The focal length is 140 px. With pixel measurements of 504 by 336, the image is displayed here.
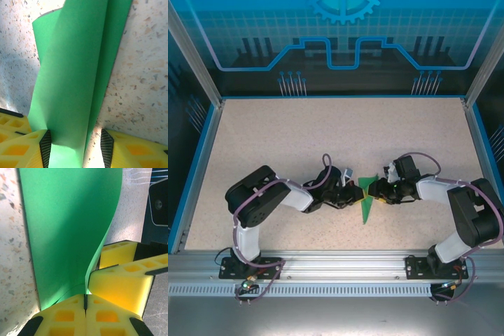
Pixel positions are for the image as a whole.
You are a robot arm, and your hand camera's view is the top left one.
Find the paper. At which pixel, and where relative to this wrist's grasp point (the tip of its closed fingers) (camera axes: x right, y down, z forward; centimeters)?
(74,70), offset (0.0, -4.3, -2.0)

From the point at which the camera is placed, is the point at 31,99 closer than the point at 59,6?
No

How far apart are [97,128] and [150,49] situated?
60 millimetres

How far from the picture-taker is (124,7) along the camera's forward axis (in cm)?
6.3

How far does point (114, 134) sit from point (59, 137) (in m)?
0.04

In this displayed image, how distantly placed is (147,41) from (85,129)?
6.0 centimetres

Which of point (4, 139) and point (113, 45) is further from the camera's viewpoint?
point (4, 139)

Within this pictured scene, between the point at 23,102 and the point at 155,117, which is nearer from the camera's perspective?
the point at 155,117

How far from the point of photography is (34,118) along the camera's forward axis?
0.302ft

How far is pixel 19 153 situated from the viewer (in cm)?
6.9

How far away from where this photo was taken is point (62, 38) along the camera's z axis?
0.07m

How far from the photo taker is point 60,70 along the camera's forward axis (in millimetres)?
74

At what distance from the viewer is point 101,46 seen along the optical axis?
0.07 meters

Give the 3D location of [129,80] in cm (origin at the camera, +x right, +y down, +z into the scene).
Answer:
(2.3, -0.2, 7.3)

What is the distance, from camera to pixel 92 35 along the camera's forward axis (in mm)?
65

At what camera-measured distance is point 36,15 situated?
104 mm

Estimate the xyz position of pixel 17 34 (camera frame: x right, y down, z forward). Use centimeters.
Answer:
(-6.6, -4.9, 13.0)

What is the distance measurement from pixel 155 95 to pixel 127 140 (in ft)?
0.09
